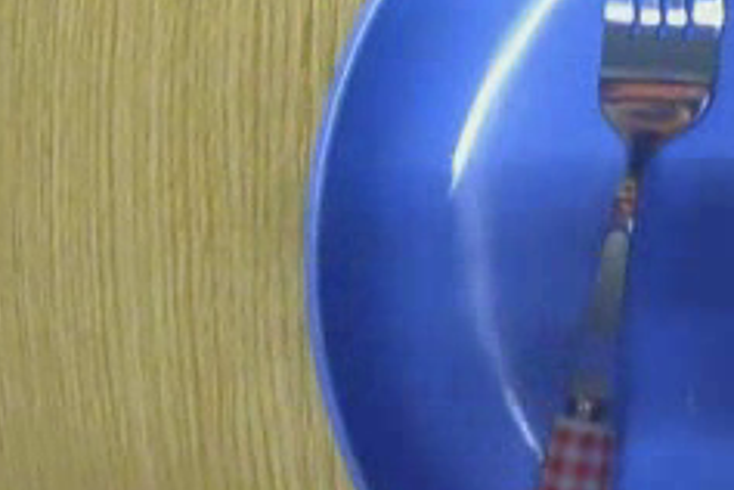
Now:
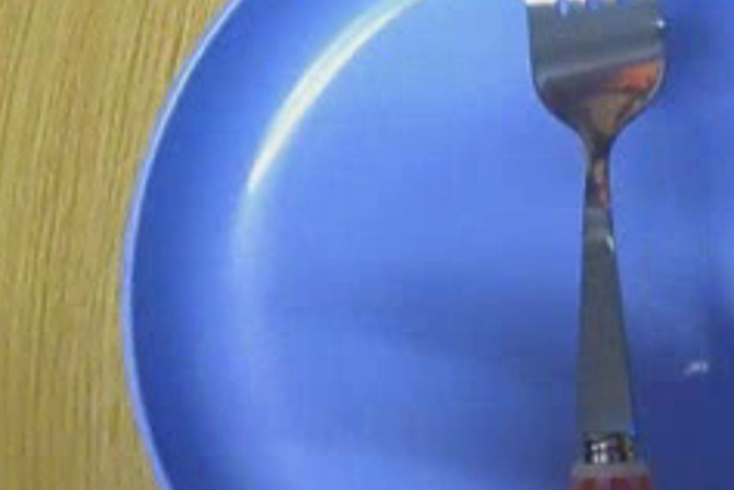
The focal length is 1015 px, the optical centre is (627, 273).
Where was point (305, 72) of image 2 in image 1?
[500, 33]
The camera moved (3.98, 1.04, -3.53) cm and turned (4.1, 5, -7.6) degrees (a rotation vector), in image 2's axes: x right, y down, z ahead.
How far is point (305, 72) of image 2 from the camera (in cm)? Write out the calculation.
In image 1: (500, 33)
Lens distortion: too large to triangulate
Depth by eye ≈ 22.0 cm
